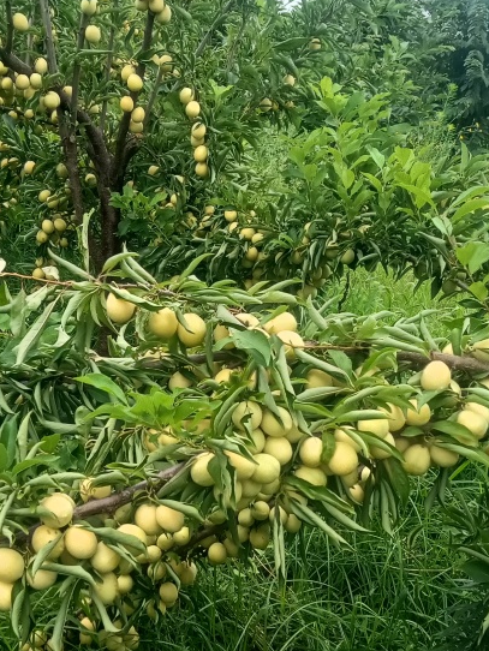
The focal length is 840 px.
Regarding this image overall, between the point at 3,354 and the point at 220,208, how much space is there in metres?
1.37

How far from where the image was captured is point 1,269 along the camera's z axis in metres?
1.14

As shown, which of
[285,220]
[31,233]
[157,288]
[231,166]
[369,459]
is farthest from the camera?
[31,233]

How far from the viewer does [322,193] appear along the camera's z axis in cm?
207

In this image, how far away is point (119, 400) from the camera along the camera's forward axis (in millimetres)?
965

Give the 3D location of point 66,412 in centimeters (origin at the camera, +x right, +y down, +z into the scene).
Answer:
(-27, 13, 127)

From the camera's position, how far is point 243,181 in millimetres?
2733

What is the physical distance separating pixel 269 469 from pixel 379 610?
1.56 meters

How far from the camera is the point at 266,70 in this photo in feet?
8.32

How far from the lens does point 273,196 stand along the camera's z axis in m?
2.31

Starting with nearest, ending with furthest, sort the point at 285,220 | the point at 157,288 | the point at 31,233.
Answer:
the point at 157,288
the point at 285,220
the point at 31,233

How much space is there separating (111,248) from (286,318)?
162 centimetres

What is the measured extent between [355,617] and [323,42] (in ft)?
5.50

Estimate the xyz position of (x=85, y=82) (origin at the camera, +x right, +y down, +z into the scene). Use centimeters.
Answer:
(-45, -68, 250)

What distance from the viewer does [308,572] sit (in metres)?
2.31

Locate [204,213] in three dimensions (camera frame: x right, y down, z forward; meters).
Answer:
(-0.11, -0.32, 2.48)

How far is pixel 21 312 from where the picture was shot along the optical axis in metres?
1.05

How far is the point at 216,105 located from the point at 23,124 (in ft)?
2.13

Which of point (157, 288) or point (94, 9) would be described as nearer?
point (157, 288)

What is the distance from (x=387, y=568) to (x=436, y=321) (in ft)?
3.89

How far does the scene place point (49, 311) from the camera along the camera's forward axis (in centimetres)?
105
